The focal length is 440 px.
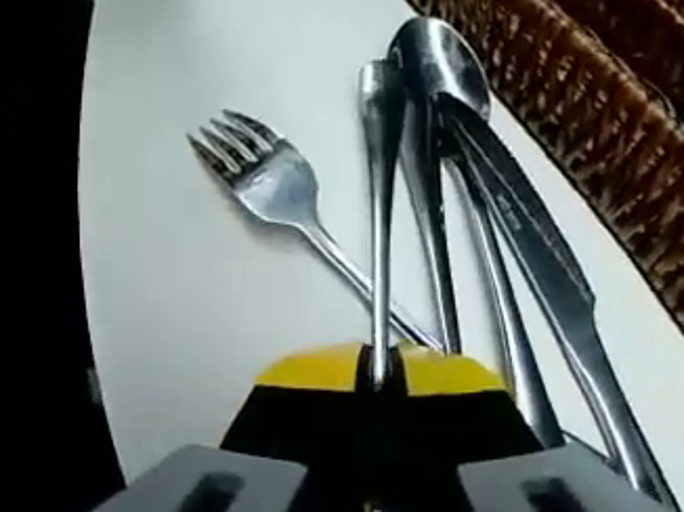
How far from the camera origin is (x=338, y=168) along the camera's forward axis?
162 mm

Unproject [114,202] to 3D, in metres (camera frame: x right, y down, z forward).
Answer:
(-0.089, -0.017, 0.156)

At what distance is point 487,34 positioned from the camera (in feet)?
0.546

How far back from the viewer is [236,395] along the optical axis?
12.7 cm

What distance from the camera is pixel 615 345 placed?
0.424 ft

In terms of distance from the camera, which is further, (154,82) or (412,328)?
(154,82)

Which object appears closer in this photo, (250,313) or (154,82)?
(250,313)

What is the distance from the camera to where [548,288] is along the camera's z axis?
13.8 centimetres

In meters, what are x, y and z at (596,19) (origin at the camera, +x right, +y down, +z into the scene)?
(0.140, -0.122, 0.187)

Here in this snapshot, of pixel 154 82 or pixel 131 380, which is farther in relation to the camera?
pixel 154 82

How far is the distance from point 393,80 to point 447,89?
2.3 centimetres

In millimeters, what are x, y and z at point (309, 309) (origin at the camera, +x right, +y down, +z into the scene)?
(-10, 17, 139)

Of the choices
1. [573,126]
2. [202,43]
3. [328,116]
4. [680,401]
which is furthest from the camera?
[202,43]

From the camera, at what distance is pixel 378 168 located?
155 millimetres

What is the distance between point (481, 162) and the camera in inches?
6.21

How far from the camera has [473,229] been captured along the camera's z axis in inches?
5.91

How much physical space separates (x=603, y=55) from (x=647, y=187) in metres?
0.048

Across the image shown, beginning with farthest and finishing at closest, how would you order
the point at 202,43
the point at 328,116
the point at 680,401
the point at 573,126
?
the point at 202,43 > the point at 328,116 > the point at 573,126 > the point at 680,401

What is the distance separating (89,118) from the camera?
176mm

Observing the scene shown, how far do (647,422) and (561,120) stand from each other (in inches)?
4.64

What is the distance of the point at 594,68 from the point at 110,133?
0.196 m

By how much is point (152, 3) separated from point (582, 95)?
0.782 feet

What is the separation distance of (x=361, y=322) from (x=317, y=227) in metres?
0.034
